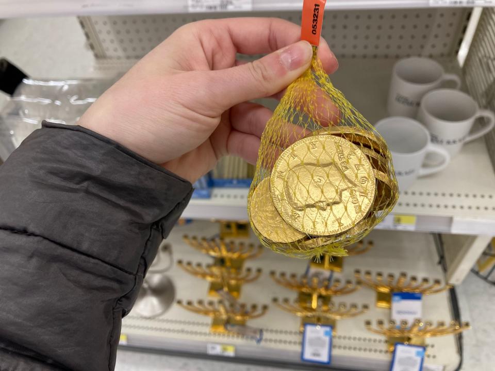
I'd like the real length of the yellow netting, please.
7.6 cm
I'd like to know the width of the yellow netting.
5.1 cm
How far is the yellow netting from me, looking through this camera?
20.9 cm
Camera-to-gold foil chocolate coin seen at (x=322, y=185) range?
20.8 cm
Determine whether the gold foil chocolate coin seen at (x=322, y=185) is narrower than 2 cm. Yes or no?
no
Kindly provide the distance between the gold foil chocolate coin seen at (x=322, y=185) and the yellow netting seen at (x=319, y=172).
0.5 cm
